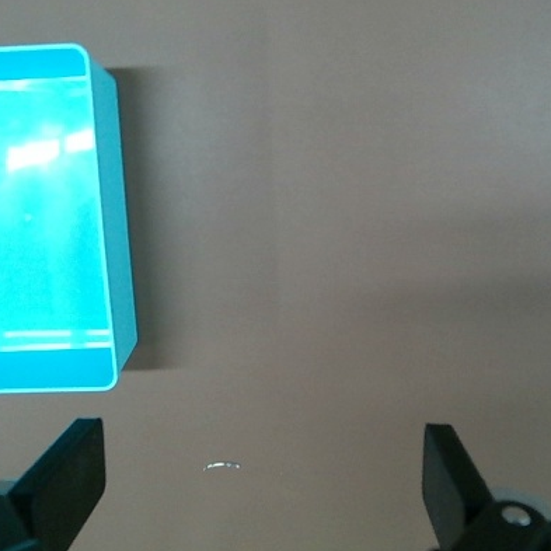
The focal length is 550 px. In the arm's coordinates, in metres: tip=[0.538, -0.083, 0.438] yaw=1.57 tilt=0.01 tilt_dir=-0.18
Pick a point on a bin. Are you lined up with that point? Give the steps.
Bin: at (119, 257)
Spot straight below the gripper: (291, 264)
Gap right in the image ≈ -0.177 m
Gap up in the image ≈ 0.015 m
Image right, in the arm's axes = (cos(yaw), sin(yaw)) = (cos(1.57), sin(1.57)) = (0.001, 1.000)
Image up, in the arm's axes = (-sin(yaw), cos(yaw)) = (-1.000, 0.001)
Move = gap right × image right + gap up × image up = -0.177 × (0.001, 1.000) + 0.015 × (-1.000, 0.001) = (-0.015, -0.177) m
Target = tip + move = (0.538, -0.083) + (-0.015, -0.177) = (0.523, -0.260) m
Length of the move = √((-0.015)² + (-0.177)²) = 0.178 m
Lined up (within 0.02 m)? 0.178 ≥ 0.02, so no
